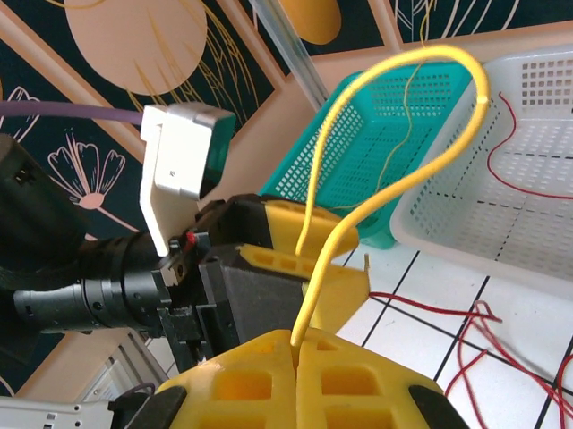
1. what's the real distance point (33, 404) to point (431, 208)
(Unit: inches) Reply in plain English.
The straight-line distance between point (33, 404) and point (431, 208) is 21.2 inches.
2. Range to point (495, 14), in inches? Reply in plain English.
From the lens, point (495, 14) is about 21.0 inches away.
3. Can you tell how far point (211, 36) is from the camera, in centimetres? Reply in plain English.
Along the camera's viewing axis, point (211, 36) is 73.3 centimetres out.
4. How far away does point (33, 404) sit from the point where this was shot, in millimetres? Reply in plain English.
Point (33, 404) appears at a camera distance of 391 millimetres.
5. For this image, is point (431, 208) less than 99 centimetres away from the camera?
Yes.
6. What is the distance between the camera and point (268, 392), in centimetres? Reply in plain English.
The distance between the lens and point (268, 392) is 6.8 centimetres.
